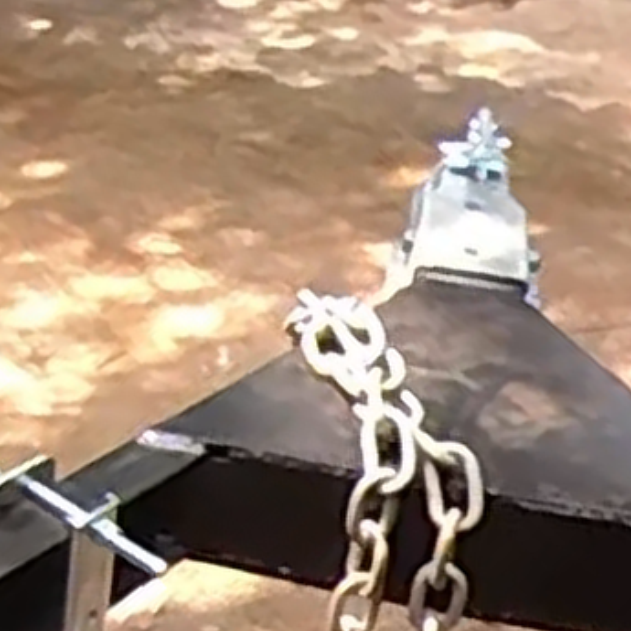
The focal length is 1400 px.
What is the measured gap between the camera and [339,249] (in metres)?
2.452

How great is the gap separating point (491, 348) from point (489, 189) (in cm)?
23.2

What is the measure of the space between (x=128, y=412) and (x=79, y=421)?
0.106m

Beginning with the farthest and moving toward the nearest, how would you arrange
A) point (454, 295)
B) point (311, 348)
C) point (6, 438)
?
1. point (6, 438)
2. point (454, 295)
3. point (311, 348)

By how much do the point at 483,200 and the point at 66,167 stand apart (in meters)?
1.705

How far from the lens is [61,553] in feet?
2.351

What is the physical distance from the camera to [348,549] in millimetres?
821

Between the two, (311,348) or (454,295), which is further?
(454,295)

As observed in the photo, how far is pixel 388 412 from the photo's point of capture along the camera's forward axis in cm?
80.6

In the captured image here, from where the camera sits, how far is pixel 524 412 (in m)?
0.876

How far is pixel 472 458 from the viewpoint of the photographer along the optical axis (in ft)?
2.613

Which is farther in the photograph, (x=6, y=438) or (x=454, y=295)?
(x=6, y=438)

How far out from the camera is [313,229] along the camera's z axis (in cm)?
248.7

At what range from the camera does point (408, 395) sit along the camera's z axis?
0.828 metres

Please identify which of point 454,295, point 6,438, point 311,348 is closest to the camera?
point 311,348

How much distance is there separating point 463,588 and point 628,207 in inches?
82.06

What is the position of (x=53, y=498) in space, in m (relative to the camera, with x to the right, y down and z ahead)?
(-0.137, 0.096, 0.722)

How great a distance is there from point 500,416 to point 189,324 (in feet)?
4.296

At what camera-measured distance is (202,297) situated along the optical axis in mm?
2243

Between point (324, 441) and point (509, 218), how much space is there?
35.7 centimetres

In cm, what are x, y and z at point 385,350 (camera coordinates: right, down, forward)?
(4.2, 2.2, 85.8)

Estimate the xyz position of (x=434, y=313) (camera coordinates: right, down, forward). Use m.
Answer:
(0.081, 0.000, 0.972)
